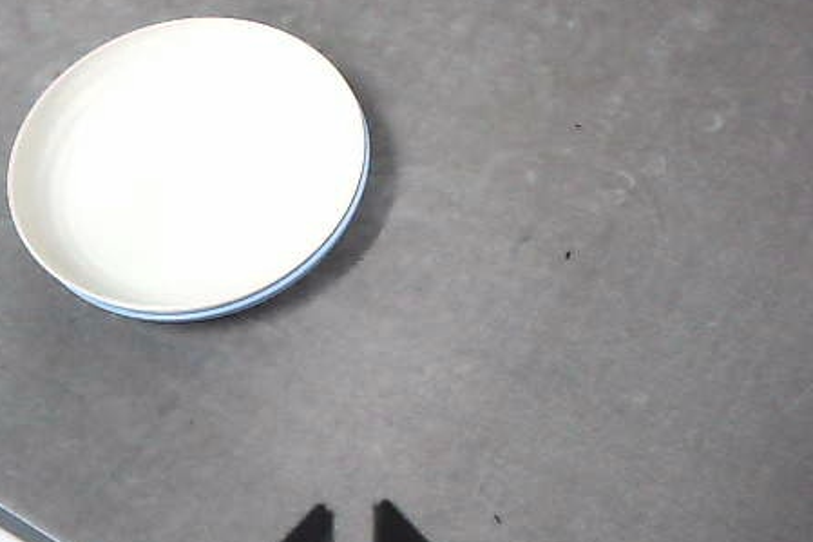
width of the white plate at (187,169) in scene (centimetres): 20
